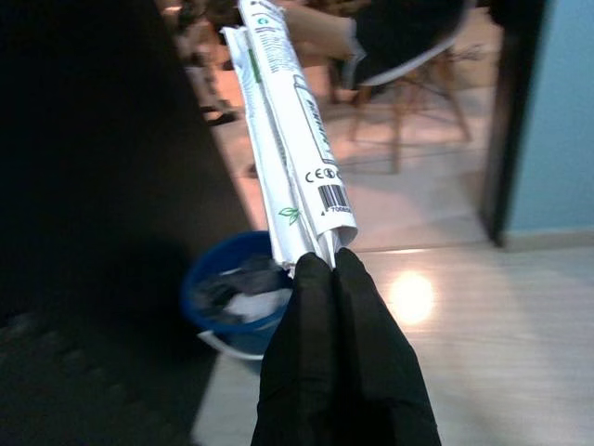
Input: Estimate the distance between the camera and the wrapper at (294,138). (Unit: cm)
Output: 12.8
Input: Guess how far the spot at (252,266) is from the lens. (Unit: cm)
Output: 94.8
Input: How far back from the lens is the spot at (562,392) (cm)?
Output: 80.5
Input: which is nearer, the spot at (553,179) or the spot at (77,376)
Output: spot at (77,376)
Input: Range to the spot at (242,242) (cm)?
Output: 98.4
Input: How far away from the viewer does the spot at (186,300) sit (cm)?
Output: 84.2
